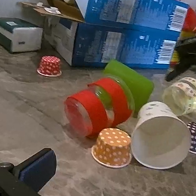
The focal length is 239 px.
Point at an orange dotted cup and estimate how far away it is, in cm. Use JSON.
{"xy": [113, 146], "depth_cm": 26.4}
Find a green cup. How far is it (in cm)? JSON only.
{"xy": [134, 80], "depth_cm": 37.9}
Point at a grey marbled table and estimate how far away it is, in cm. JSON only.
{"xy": [3, 99], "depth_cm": 33.7}
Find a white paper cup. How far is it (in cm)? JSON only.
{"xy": [159, 138], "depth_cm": 27.4}
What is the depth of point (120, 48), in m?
0.579
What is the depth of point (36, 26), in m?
0.553
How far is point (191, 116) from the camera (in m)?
0.453
